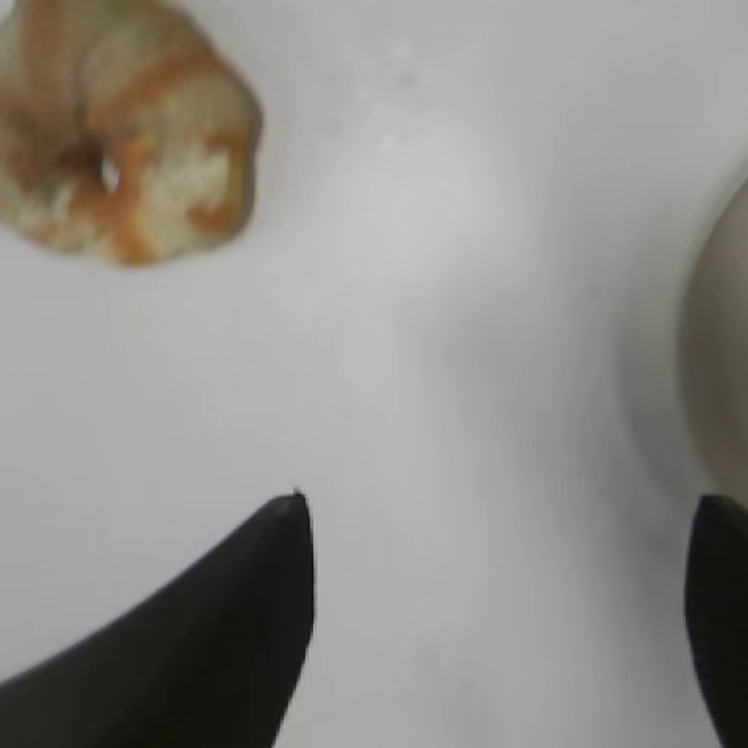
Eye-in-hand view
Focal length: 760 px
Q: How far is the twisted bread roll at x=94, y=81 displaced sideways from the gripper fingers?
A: Left: 136 mm.
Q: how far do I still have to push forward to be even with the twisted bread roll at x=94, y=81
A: 178 mm.
